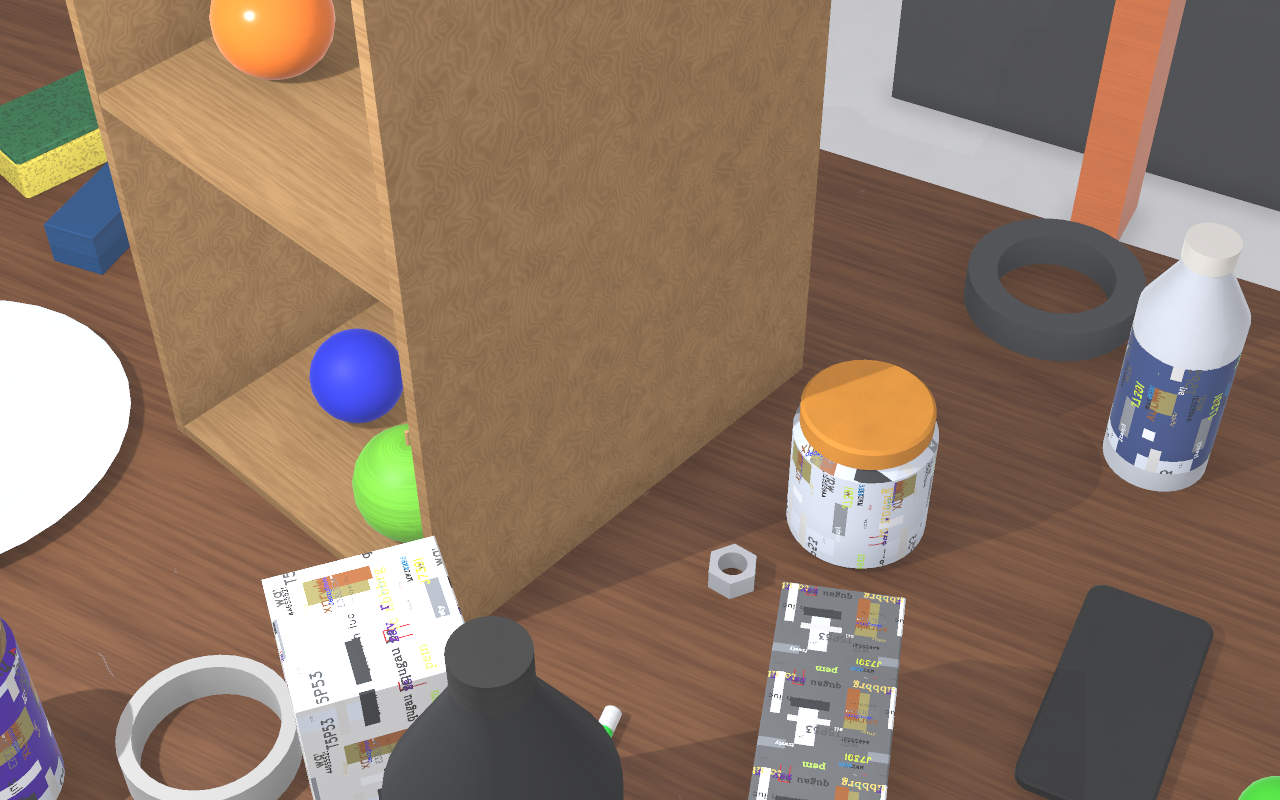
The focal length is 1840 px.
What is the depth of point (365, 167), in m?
0.897
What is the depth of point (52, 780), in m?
0.921
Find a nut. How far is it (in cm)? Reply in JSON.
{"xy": [736, 561], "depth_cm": 103.7}
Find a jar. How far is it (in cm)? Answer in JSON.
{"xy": [862, 463], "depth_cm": 97.8}
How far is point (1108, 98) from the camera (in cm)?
248.8
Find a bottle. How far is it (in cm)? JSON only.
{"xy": [1179, 365], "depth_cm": 101.2}
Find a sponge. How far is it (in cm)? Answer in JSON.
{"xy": [50, 136], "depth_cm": 127.3}
